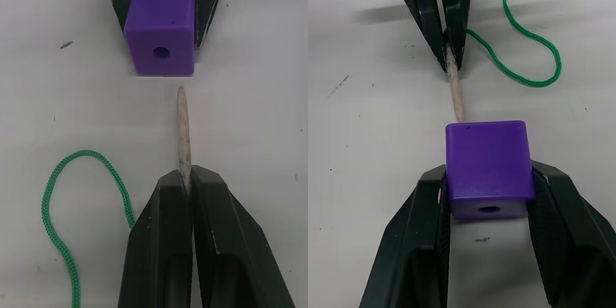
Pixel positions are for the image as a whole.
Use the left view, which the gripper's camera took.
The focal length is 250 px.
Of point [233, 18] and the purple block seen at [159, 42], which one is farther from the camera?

Point [233, 18]

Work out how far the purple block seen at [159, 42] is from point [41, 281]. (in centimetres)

10.8 centimeters

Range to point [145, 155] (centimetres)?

11.1 centimeters

